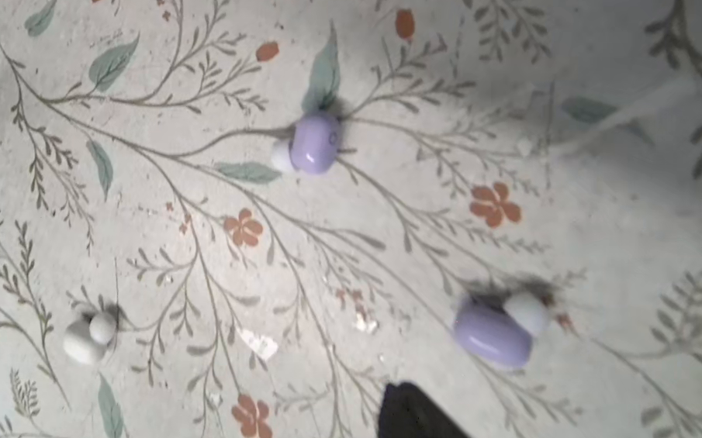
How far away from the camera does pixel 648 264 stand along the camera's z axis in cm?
19.2

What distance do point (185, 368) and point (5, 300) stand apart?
106 mm

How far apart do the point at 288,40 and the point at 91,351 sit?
0.15 m

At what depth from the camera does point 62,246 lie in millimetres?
230

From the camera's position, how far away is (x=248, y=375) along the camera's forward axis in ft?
0.74

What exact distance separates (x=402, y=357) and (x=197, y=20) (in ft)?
0.46

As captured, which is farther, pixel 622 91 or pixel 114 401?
pixel 114 401

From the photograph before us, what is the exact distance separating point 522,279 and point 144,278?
0.473 ft

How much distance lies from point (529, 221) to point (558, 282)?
1.9cm

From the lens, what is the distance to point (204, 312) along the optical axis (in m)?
0.22

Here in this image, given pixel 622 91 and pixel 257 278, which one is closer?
pixel 622 91

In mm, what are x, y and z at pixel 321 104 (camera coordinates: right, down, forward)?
(-11, -39, 196)

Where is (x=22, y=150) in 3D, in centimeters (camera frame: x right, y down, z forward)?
(-15.8, -2.8, 22.2)

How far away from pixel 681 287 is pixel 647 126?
0.144ft

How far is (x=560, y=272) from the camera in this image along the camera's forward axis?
7.73 inches

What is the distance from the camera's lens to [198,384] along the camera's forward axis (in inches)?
9.08

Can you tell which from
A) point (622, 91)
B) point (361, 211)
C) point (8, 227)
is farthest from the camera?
point (8, 227)

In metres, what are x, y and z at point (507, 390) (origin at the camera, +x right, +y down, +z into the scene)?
(0.046, 0.050, 0.208)

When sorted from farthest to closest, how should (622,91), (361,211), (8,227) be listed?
(8,227) → (361,211) → (622,91)

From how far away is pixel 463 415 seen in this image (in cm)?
21.3

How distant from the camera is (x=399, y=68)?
189 millimetres

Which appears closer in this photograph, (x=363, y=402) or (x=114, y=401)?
(x=363, y=402)

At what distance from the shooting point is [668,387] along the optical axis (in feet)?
0.65
